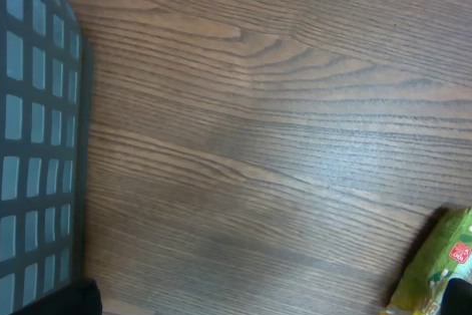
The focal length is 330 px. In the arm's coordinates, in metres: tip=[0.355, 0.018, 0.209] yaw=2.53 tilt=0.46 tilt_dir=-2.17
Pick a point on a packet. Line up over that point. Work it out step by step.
Packet: at (466, 250)
Spot straight below the gripper: (265, 217)
Offset right in the image ≈ 0.164 m
Offset up in the image ≈ -0.019 m
Image right, in the arm's axes = (cos(yaw), sin(yaw)) = (cos(2.53), sin(2.53)) = (-0.819, 0.574)
Image up, in the arm's axes = (-sin(yaw), cos(yaw)) = (-0.574, -0.819)
Move = offset right × image right + offset up × image up = 0.164 × (-0.819, 0.574) + (-0.019) × (-0.574, -0.819) = (-0.123, 0.110) m
New position = tip + move = (0.355, 0.018) + (-0.123, 0.110) = (0.232, 0.128) m
Distance to move = √((-0.123)² + 0.110²) = 0.165 m
Lined up already (within 0.02 m)? 0.165 ≥ 0.02, so no
